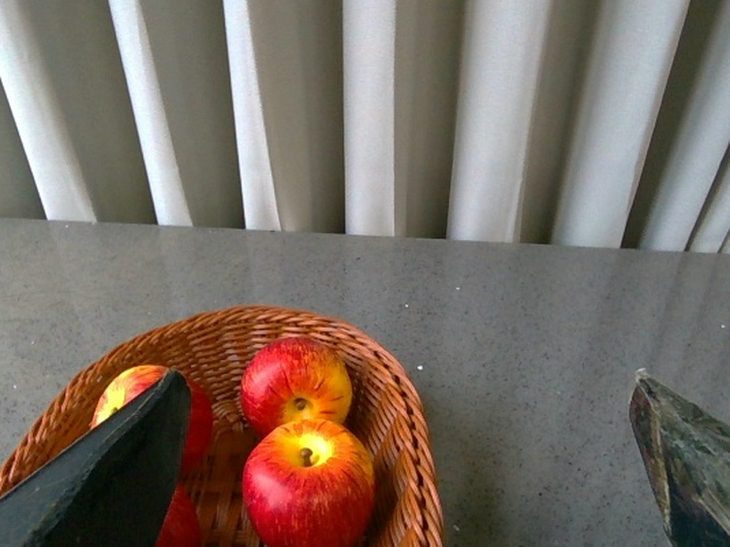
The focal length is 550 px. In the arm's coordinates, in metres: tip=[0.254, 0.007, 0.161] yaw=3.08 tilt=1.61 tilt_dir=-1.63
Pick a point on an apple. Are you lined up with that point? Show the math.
Apple: pixel (309, 472)
Where the gripper would land if lowered straight down: below the picture
Gap right in the picture: about -0.029 m
Gap up in the picture: about 0.115 m
Picture right, in the arm's axes = (cos(yaw), sin(yaw)) = (cos(3.08), sin(3.08)) = (-0.998, 0.062)
Picture up, in the arm's axes = (-sin(yaw), cos(yaw)) = (-0.062, -0.998)
Move = gap right * picture right + gap up * picture up = -0.029 * (-0.998, 0.062) + 0.115 * (-0.062, -0.998) = (0.022, -0.117) m
Target = tip + move = (0.254, 0.007) + (0.022, -0.117) = (0.276, -0.110) m
Distance to move = sqrt(0.022^2 + (-0.117)^2) = 0.119 m
Lined up (within 0.02 m)? 0.119 >= 0.02, so no
